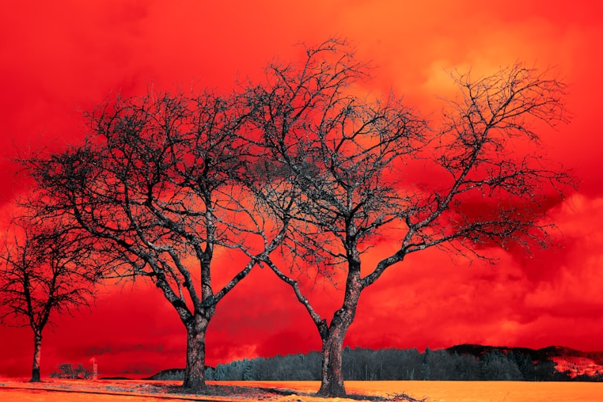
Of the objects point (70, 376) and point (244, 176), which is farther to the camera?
point (70, 376)

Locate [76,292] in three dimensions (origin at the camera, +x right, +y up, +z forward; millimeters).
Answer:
(-13773, -5585, 40747)

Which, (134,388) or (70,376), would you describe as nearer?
(134,388)

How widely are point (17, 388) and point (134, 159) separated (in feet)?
36.5

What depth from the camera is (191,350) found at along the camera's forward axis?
29706 millimetres

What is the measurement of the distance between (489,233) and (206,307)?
518 inches

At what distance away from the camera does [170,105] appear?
101ft

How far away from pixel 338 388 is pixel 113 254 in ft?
40.1

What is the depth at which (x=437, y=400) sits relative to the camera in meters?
30.7

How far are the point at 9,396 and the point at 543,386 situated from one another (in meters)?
39.2

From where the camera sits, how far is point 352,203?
30453 millimetres

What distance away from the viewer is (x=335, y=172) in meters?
30.4

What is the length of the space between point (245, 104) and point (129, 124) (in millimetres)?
5429

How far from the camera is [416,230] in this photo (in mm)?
30413

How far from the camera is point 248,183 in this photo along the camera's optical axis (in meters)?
32.7

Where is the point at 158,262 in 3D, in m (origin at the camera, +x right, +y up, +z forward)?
(-6.54, -2.80, 30.54)

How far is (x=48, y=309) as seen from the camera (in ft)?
131

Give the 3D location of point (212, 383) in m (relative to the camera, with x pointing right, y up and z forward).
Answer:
(-4.92, -10.07, 37.10)

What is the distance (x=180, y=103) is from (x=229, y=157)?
11.3 feet

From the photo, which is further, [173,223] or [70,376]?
[70,376]

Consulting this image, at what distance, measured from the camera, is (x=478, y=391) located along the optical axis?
41.2m
